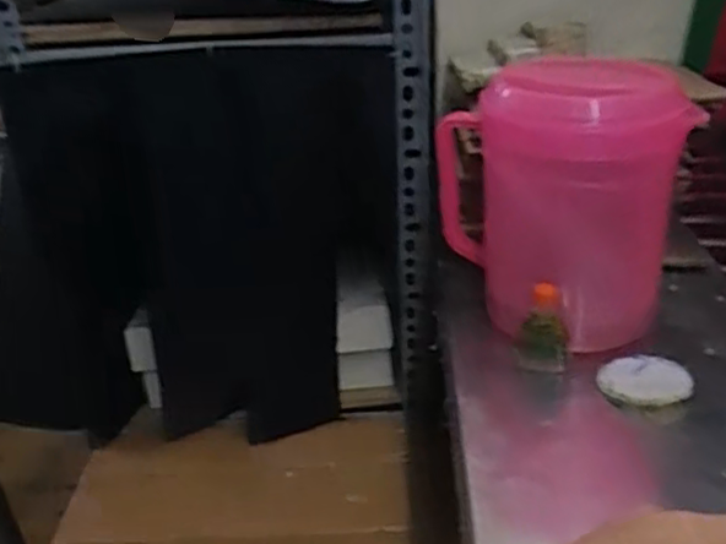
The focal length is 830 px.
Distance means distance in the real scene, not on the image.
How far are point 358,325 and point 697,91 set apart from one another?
42.9cm

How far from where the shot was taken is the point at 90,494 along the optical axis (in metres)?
0.858

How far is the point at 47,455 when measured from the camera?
5.415ft

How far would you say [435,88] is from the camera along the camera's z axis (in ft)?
2.616

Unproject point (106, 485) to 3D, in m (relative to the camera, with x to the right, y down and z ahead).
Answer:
(-0.267, 0.222, 0.862)

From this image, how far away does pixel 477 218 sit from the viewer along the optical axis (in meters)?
0.653

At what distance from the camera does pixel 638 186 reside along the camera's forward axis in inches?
20.77

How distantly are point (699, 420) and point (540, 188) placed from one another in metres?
0.175

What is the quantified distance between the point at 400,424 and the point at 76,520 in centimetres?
34.6

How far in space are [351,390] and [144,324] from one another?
0.786ft

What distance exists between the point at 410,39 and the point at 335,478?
0.436 metres

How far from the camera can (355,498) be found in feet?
2.679

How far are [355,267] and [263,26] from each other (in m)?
0.450

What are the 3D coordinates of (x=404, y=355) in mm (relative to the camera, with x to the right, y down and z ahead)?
(44, 91, 890)

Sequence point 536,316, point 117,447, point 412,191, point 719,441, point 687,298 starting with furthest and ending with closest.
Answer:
1. point 117,447
2. point 412,191
3. point 687,298
4. point 536,316
5. point 719,441

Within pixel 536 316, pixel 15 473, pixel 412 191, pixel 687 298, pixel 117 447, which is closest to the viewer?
pixel 536 316

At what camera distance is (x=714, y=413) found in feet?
1.669

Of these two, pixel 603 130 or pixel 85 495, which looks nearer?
pixel 603 130

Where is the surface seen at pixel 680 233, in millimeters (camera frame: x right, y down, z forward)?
(350, -43, 905)

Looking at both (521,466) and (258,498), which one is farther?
(258,498)

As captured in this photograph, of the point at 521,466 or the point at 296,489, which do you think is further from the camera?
the point at 296,489

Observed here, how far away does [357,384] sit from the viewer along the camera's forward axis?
3.069 ft

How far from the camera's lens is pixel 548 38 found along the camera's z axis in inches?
26.47
